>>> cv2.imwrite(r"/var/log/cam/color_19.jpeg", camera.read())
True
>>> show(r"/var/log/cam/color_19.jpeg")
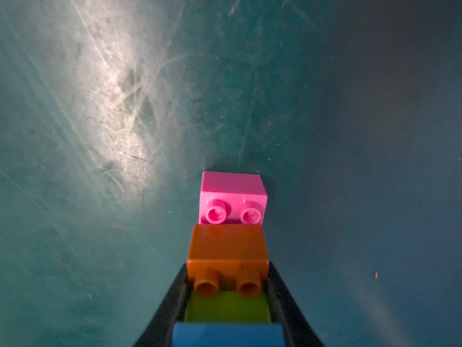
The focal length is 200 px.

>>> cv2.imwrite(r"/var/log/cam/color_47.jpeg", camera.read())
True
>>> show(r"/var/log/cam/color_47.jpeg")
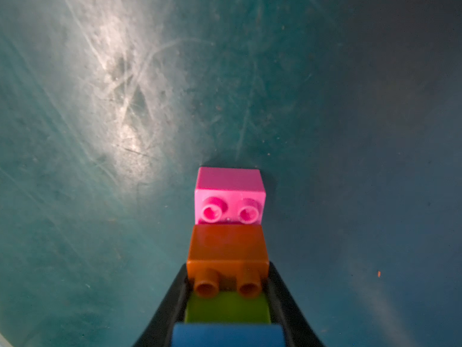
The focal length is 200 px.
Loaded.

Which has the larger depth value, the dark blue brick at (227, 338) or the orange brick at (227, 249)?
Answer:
the orange brick
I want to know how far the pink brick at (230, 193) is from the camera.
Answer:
roughly 3.5 inches
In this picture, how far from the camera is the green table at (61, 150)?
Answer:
roughly 3.8 inches
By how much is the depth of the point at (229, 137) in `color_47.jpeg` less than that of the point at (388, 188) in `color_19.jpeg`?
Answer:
1.0 inches
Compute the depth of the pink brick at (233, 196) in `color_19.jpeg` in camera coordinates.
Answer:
roughly 3.5 inches
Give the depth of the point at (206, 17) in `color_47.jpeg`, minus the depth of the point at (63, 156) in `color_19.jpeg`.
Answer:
-0.9 inches
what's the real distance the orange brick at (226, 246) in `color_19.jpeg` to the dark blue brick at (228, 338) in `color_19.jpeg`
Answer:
roughly 1.1 inches
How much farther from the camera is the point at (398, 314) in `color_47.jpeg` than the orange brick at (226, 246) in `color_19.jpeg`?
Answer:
3.7 inches
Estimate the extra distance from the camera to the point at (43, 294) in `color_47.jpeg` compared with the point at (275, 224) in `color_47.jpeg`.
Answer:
roughly 0.9 inches
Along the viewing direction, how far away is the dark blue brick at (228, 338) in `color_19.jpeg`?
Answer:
roughly 2.2 inches
